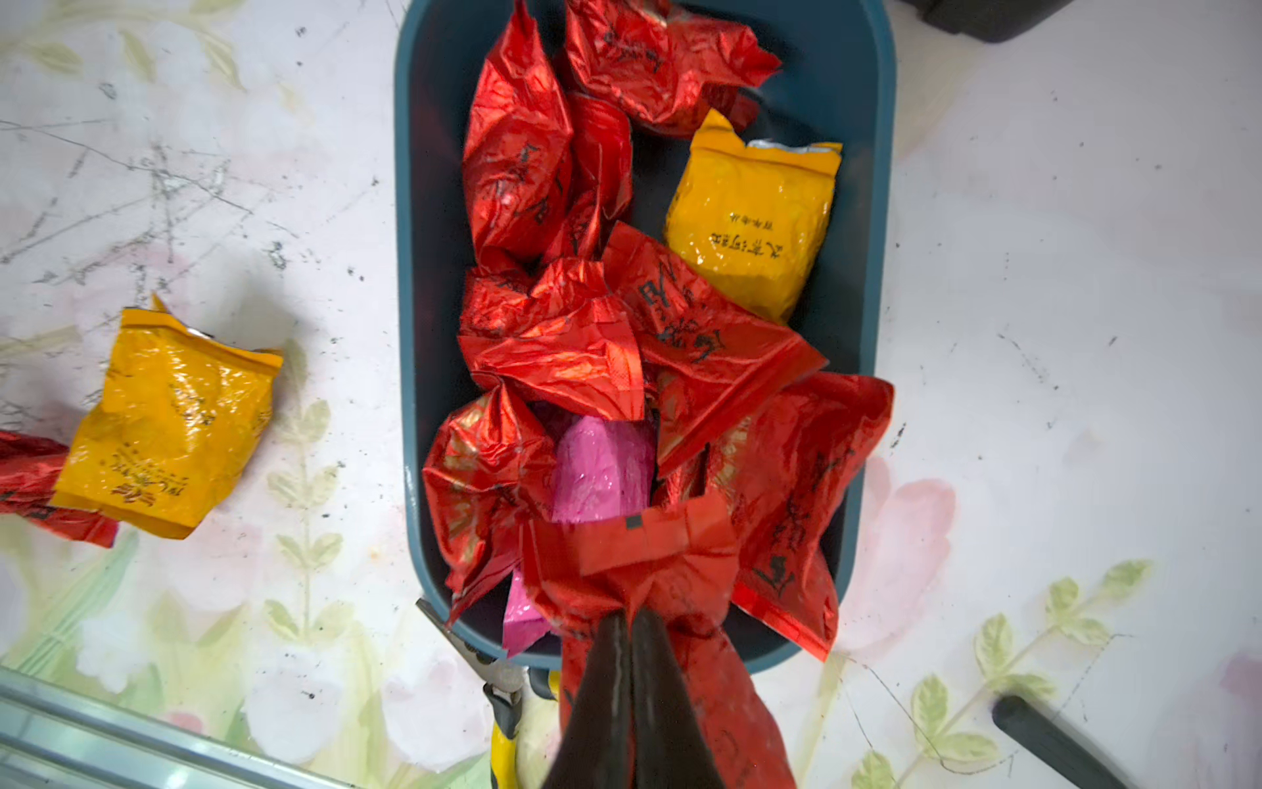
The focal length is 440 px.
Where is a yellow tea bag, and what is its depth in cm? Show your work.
Location: (747, 217)
Edges: (677, 189), (822, 238)
Span in the image = √((822 − 677)² + (238 − 189)²) = 153 px
Real span ≈ 5.8 cm
Distance = focal length × real span / span in the image = 440 × 5.8 / 153 = 16.7 cm
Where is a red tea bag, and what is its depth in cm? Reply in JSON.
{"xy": [720, 357], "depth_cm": 13.5}
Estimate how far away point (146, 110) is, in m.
0.221
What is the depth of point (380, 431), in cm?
23.4
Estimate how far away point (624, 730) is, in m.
0.065
